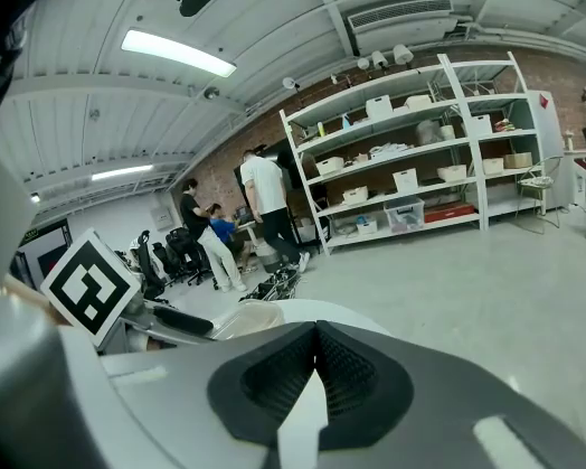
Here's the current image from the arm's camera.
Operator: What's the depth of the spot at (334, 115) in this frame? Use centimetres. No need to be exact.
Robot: about 202 cm
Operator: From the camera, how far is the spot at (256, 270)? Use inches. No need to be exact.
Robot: about 104 in
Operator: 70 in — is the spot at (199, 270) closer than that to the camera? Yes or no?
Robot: no
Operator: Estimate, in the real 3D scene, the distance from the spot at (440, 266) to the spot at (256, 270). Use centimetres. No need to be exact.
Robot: about 240 cm
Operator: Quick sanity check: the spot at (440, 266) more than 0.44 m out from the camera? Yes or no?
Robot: yes
